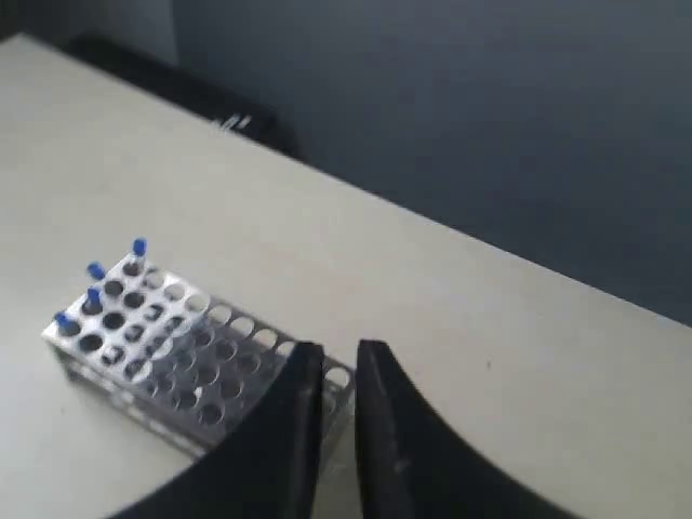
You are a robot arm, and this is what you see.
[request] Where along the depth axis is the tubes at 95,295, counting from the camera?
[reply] 499 millimeters
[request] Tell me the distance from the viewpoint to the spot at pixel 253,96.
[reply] 1160 millimeters
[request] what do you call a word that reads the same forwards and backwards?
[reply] a palindrome
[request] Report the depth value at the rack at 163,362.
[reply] 470 millimeters
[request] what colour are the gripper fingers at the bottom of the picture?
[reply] black or dark grey
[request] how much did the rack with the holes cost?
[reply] i can't tell its price from a photo.
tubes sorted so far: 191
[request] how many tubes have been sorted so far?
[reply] 191 tubes
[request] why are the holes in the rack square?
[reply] they aren't square, the holes in the rack are round.
